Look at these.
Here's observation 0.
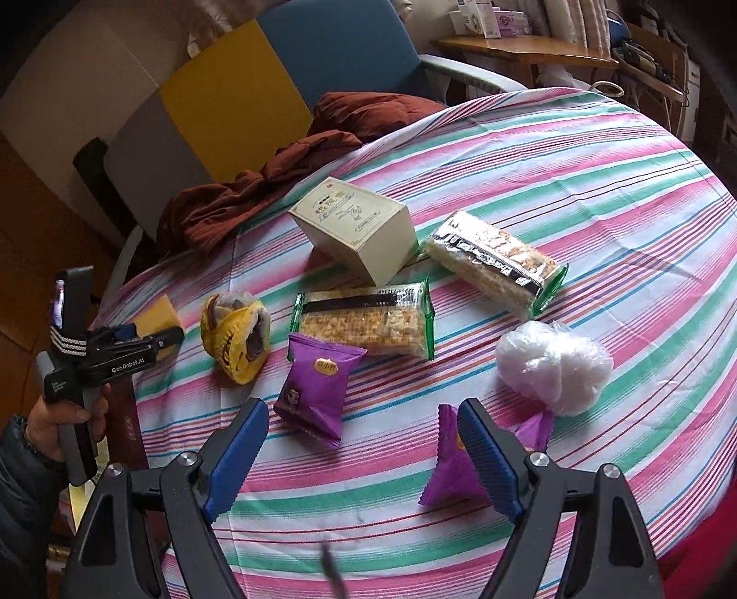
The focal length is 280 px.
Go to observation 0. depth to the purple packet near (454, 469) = 4.8 inches
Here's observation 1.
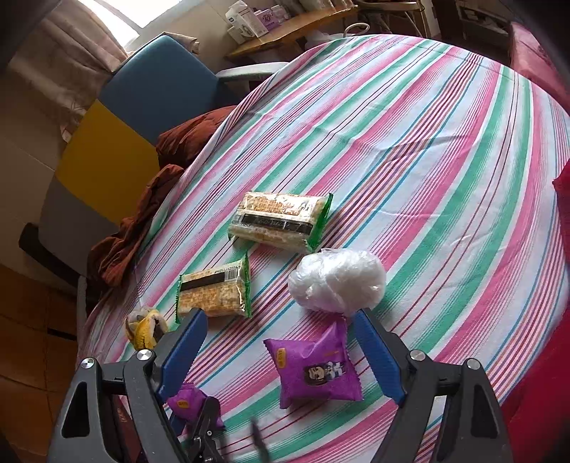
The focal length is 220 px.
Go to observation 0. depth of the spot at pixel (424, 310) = 7.0 inches
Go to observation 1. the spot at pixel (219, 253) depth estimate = 9.6 inches
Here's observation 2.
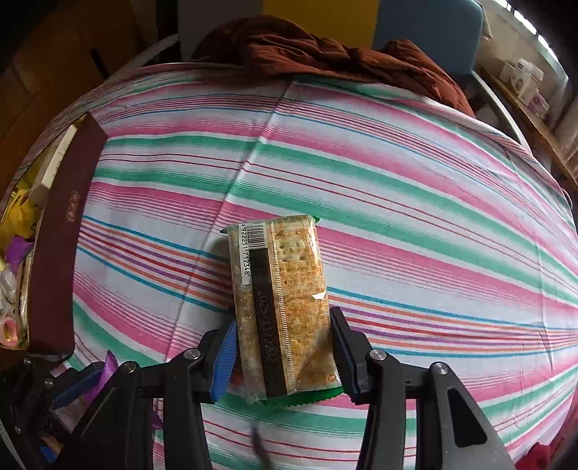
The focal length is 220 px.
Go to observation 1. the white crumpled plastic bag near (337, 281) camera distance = 5.2 inches
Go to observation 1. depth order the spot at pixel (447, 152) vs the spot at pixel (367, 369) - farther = the spot at pixel (447, 152)
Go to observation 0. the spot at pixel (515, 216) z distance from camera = 8.1 inches
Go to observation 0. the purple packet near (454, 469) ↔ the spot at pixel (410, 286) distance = 4.7 inches
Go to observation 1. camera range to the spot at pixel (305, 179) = 8.7 inches
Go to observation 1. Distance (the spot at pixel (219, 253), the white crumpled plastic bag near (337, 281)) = 6.1 inches
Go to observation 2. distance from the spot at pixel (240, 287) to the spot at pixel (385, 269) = 3.7 inches
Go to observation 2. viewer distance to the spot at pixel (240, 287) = 4.2 inches
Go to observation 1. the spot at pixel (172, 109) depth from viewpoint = 25.2 inches
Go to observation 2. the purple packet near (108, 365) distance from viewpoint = 4.3 inches
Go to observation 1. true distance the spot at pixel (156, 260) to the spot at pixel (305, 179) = 10.0 inches
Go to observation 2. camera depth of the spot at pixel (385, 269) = 5.4 inches
